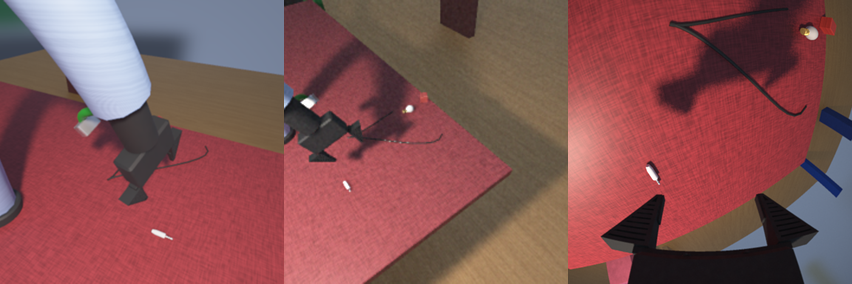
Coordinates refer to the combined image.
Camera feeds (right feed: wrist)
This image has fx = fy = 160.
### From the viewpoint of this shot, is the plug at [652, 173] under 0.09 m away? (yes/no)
No.

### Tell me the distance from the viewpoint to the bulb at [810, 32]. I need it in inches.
About 7.1 in from the camera.

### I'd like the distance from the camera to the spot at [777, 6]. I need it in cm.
I'd say 15.5 cm.

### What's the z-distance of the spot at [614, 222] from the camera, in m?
0.221 m, roughly.

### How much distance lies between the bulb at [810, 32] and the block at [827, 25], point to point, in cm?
It comes to 7.1 cm.

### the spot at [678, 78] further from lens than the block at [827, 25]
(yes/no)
No.

